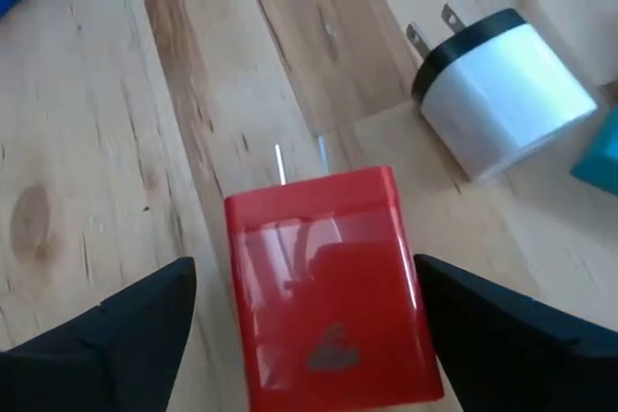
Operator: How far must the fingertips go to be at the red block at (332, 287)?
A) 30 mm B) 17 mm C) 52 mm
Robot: A)
